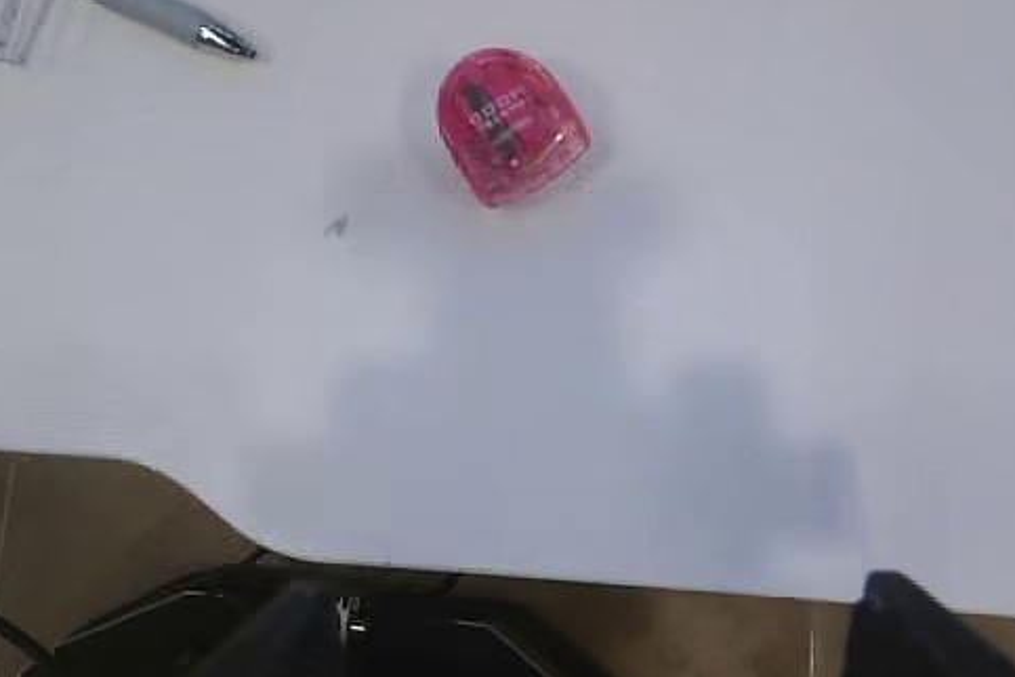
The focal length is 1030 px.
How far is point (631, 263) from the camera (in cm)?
29.4
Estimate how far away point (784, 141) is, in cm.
29.6
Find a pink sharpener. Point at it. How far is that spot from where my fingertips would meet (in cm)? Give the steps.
Where the fingertips would meet: pixel (586, 604), depth: about 12.1 cm
Pink sharpener: pixel (513, 129), depth: about 28.7 cm
Ahead = object depth - fingertip depth = 28.7 - 12.1 = 16.6 cm
Right of the fingertips: about -2.2 cm
Down from the fingertips: about -9.7 cm
Distance = sqrt(ahead^2 + right^2 + down^2) = sqrt(16.6^2 + (-2.2)^2 + (-9.7)^2) = 19.4 cm
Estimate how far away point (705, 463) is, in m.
0.28
